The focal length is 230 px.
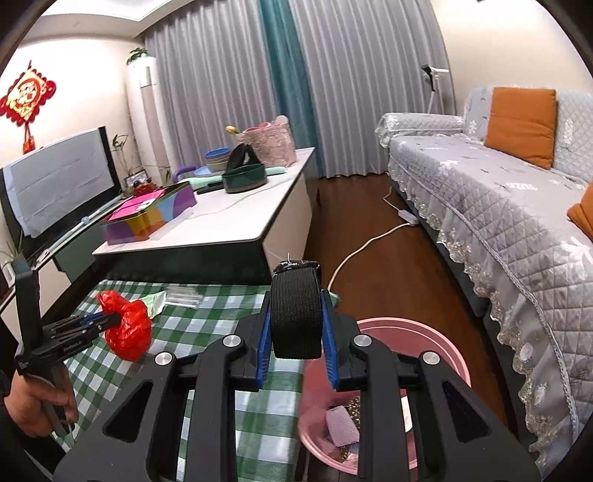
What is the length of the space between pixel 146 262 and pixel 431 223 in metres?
0.974

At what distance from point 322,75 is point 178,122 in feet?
5.085

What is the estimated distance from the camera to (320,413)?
0.338 m

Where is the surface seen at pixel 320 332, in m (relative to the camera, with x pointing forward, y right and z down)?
(0.104, 0.011, 0.043)

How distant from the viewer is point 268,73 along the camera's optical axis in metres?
1.655

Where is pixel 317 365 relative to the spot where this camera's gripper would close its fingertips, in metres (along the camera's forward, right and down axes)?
(0.191, 0.032, 0.155)

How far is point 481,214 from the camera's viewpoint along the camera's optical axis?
435mm

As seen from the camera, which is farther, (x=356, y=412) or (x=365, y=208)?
(x=365, y=208)

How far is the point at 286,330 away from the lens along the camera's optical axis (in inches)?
4.08

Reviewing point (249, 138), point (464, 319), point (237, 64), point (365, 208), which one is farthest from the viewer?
point (237, 64)

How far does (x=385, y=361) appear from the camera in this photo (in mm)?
63

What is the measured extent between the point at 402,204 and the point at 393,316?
0.932m

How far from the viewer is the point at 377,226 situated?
1167 mm

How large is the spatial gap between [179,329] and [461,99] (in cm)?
242.6

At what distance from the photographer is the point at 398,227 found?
43.72 inches

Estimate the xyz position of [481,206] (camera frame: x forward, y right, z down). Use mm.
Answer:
(433, 473, -95)

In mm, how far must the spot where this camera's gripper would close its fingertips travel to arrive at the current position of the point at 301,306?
23

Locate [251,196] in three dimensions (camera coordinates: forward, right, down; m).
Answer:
(0.594, -0.122, -0.127)

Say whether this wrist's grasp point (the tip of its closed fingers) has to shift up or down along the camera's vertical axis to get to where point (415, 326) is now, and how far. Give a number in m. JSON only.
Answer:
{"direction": "down", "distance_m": 0.094}

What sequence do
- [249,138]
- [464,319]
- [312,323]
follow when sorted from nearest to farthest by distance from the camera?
1. [312,323]
2. [464,319]
3. [249,138]

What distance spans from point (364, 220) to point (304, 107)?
1252mm

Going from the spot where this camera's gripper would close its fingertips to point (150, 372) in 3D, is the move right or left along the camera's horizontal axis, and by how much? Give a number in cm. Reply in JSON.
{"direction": "left", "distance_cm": 4.9}

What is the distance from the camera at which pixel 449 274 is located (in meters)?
0.730

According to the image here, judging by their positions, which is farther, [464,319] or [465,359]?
[464,319]

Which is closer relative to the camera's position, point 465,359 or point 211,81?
point 465,359

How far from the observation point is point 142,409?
0.144ft

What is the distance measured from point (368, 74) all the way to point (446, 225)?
5.662ft
